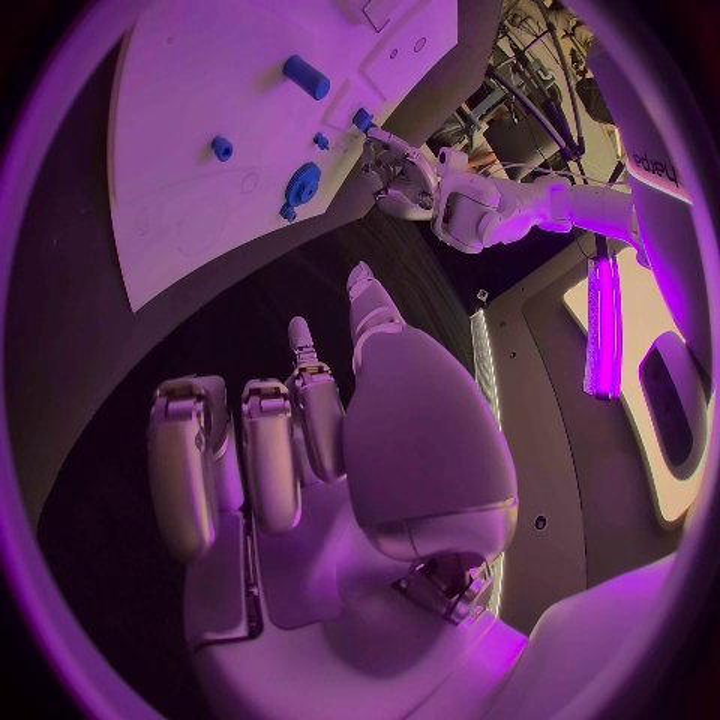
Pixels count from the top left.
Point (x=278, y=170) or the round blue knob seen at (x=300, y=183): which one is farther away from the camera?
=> The round blue knob seen at (x=300, y=183)
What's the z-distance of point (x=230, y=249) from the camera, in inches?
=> 8.9 inches
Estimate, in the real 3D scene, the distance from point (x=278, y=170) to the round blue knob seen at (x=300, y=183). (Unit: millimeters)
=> 46 millimeters
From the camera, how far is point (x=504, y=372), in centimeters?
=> 151.8 centimeters
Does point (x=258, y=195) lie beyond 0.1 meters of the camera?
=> Yes
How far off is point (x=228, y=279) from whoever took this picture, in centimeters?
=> 29.1 centimeters
